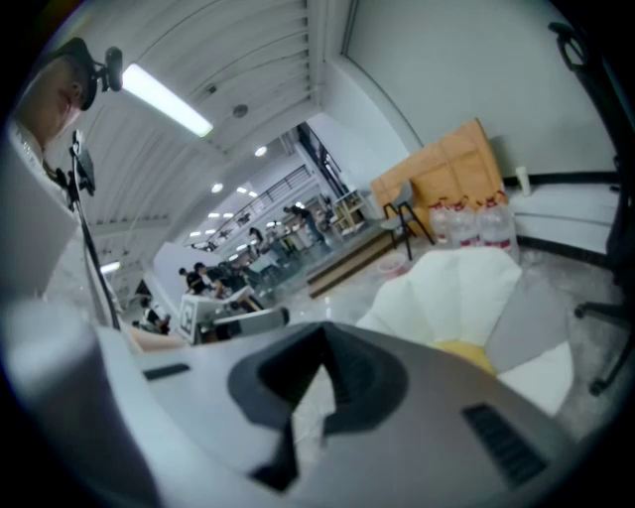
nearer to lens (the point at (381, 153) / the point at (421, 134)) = point at (421, 134)
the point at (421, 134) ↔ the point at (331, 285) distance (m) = 2.07
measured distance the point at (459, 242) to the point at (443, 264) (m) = 0.78
